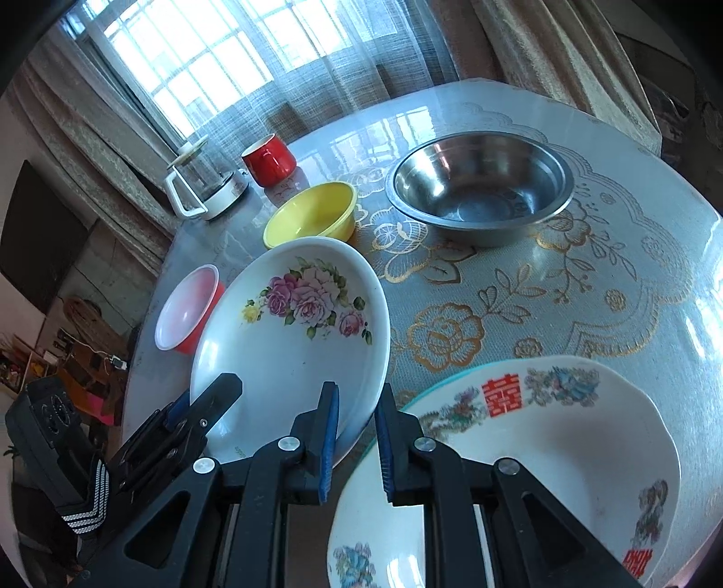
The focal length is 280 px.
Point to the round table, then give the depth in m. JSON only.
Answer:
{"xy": [588, 280], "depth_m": 0.166}

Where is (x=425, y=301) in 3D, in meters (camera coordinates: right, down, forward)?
(0.058, -0.011, 0.222)

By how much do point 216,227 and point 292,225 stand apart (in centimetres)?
28.6

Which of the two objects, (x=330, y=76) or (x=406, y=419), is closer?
(x=406, y=419)

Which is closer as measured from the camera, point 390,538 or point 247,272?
point 390,538

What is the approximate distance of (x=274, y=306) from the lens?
18.6 cm

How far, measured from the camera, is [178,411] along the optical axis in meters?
0.162

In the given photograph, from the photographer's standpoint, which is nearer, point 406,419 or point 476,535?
point 476,535

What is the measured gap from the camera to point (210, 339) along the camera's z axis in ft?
0.603

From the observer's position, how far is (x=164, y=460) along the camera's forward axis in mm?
101

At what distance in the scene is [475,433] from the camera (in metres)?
0.126

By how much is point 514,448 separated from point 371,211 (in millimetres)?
284

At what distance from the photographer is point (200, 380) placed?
17.3 centimetres

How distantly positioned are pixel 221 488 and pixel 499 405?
0.130 metres

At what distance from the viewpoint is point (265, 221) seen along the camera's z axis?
1.369 feet

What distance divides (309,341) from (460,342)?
0.107 metres

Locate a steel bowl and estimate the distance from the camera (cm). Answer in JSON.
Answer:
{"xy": [479, 185], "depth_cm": 26.0}

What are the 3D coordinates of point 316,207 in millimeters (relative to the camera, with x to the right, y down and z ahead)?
(-49, -136, 330)

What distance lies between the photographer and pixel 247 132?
0.787 meters
